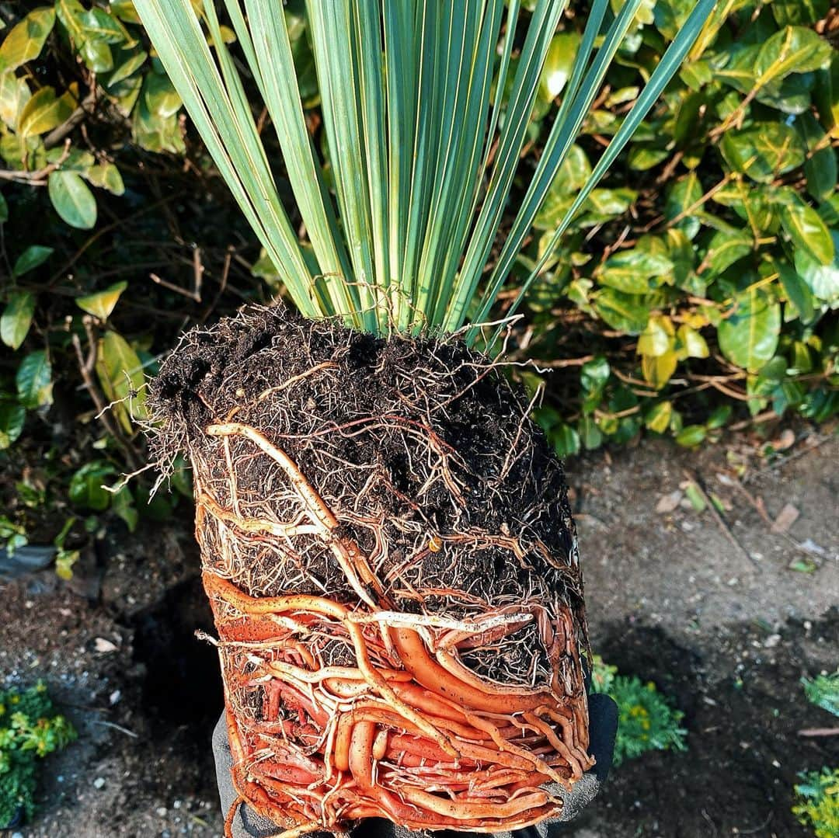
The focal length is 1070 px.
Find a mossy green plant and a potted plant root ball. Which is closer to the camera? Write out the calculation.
Mossy green plant: pixel (638, 714), depth ≈ 97.7 cm
Potted plant root ball: pixel (381, 575), depth ≈ 56.8 cm
Depths: 56.8 < 97.7
Answer: potted plant root ball
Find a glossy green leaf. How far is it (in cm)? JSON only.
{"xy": [121, 377], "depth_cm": 86.8}
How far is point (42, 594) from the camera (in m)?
1.024
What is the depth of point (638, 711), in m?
0.978
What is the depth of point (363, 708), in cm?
56.3
